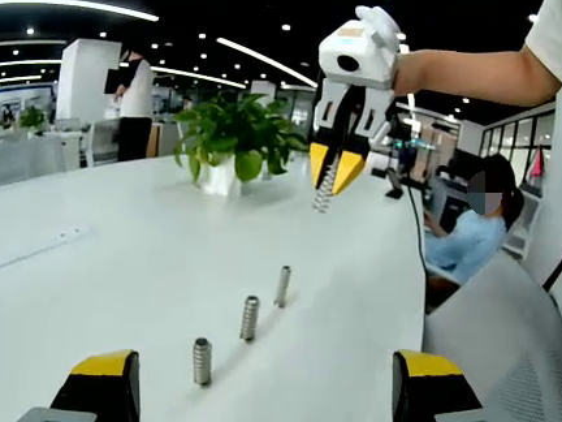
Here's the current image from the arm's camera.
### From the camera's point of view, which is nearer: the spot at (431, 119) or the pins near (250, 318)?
The pins near (250, 318)

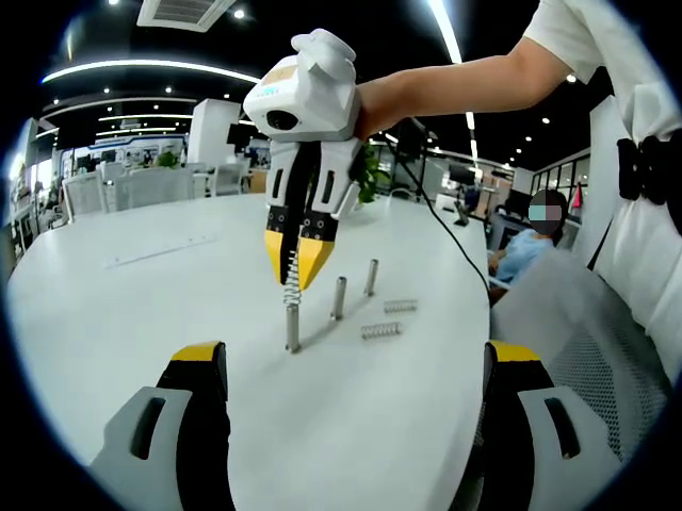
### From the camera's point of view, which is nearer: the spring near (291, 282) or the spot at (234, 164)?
The spring near (291, 282)

